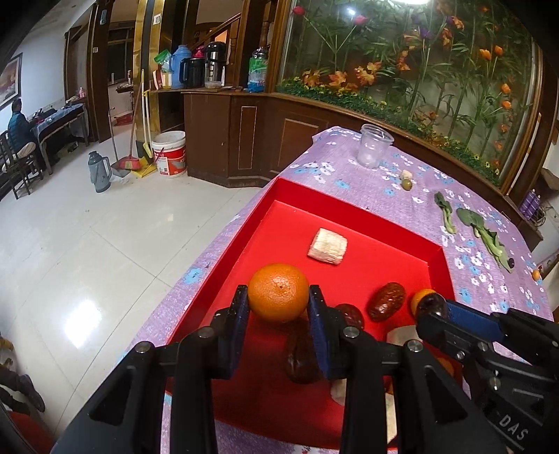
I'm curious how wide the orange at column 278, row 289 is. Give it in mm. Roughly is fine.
Roughly 31 mm
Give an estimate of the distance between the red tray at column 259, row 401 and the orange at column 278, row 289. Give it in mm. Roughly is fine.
Roughly 87 mm
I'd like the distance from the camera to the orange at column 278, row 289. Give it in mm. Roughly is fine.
Roughly 103 mm
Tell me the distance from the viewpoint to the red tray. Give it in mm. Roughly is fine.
Roughly 113 mm
